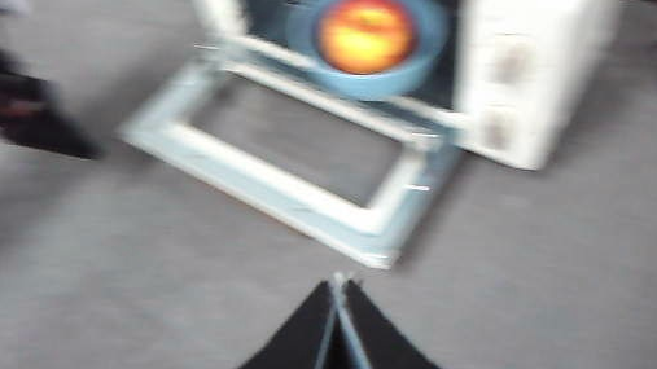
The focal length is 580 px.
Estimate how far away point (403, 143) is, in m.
0.594
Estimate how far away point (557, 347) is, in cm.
45.9
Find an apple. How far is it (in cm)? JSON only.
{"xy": [368, 31], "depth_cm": 47.3}
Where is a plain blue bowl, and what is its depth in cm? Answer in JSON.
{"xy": [408, 74], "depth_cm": 46.8}
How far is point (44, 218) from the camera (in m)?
0.573
